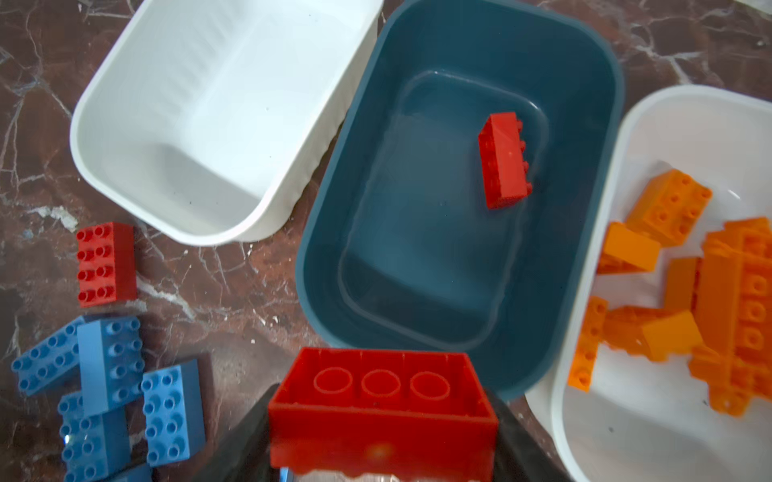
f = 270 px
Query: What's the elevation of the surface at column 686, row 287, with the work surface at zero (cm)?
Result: 2.1
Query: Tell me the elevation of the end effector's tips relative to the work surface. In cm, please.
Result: 13.3
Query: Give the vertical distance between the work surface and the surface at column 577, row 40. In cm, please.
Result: 6.3
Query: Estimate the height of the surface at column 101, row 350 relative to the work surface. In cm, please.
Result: 3.1
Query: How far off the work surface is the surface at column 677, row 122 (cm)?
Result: 4.4
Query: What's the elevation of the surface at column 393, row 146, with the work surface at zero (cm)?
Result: 0.0
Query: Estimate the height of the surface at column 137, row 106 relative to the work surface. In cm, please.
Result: 3.8
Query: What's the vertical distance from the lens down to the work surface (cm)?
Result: 23.4
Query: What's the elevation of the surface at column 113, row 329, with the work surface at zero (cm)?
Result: 2.7
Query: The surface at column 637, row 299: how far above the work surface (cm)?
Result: 0.0
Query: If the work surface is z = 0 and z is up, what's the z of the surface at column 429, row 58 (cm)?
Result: 1.9
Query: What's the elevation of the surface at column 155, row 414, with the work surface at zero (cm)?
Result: 1.9
